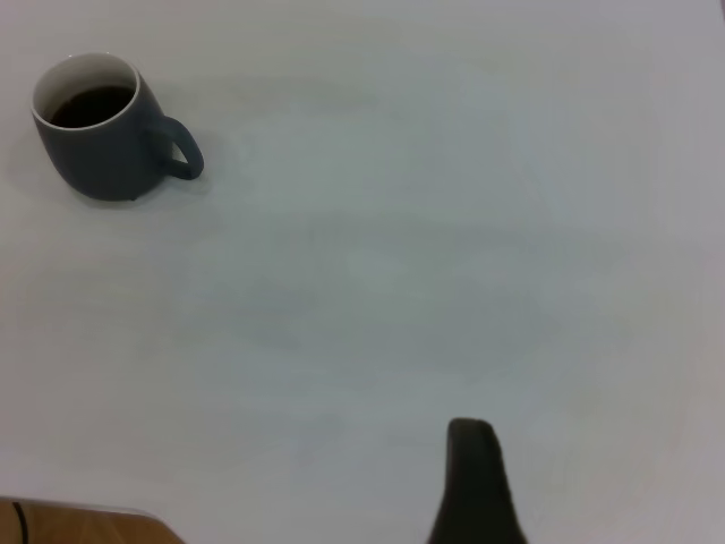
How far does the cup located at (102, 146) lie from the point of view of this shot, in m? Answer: 0.517 meters
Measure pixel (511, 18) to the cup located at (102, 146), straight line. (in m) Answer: 0.413 meters
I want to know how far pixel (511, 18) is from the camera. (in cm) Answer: 68.7 centimeters
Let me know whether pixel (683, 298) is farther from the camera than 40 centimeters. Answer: yes
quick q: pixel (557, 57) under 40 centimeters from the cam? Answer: no
